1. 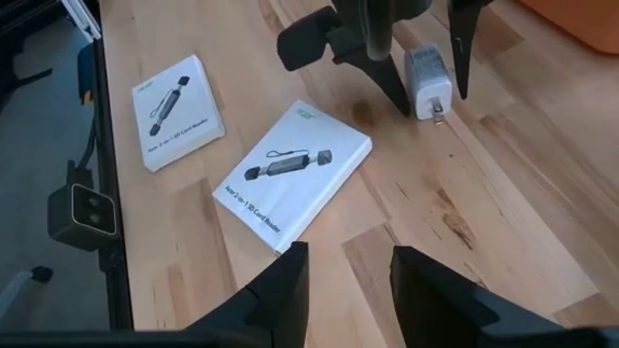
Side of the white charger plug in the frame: right.
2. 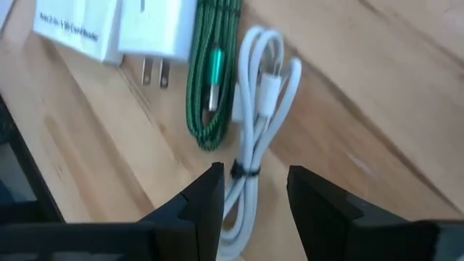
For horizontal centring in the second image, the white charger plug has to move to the right.
